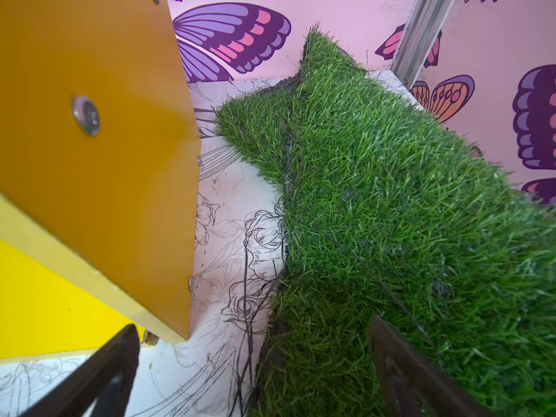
- Compute the distance along the gripper's forward axis from the finger tips to the artificial grass. [centimeters]
- 6.2 centimetres
- alignment move for the artificial grass? [centimeters]
- 8.8 centimetres to the right and 2.1 centimetres up
